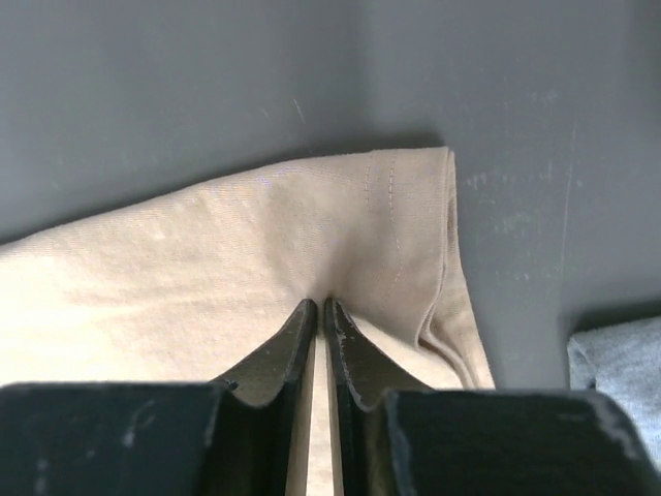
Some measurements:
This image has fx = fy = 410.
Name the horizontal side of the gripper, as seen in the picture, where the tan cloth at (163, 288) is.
Left
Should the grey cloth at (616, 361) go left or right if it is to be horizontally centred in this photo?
Left
